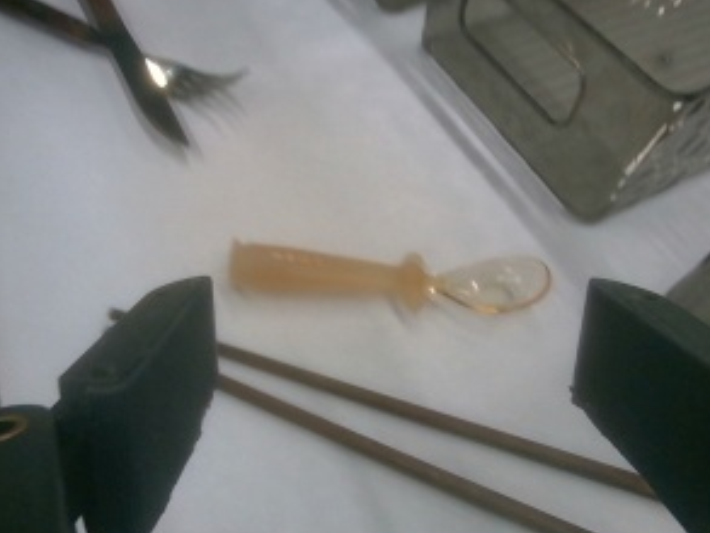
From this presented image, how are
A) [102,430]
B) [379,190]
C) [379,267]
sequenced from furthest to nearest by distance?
[379,190]
[379,267]
[102,430]

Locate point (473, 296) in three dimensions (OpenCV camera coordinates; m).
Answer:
(0.050, 0.013, 0.224)

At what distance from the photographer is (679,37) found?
329 mm

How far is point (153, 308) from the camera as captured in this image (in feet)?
0.27

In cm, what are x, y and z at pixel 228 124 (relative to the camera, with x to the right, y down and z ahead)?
(-6.4, -7.2, 26.7)

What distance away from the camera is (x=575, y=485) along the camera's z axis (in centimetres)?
18.7

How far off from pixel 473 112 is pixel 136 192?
17.6 centimetres

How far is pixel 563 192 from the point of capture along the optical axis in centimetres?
24.9

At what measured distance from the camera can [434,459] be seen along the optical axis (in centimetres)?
18.9

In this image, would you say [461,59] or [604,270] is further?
[461,59]

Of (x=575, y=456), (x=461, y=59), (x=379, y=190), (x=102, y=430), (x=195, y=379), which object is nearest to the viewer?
(x=102, y=430)

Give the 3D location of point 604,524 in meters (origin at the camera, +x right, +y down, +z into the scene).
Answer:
(0.086, 0.089, 0.181)

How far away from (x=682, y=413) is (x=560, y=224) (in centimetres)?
18.7

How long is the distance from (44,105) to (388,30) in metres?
0.20

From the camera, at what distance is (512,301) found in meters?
0.22

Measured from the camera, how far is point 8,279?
0.21 meters

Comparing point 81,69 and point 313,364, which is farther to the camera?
point 81,69

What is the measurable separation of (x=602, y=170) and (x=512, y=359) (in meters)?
0.09

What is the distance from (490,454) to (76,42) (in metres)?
0.30

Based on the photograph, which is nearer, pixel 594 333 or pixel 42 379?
pixel 594 333

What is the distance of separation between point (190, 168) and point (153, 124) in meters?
0.03

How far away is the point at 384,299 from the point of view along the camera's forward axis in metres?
0.22

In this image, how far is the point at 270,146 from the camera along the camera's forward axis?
261 millimetres
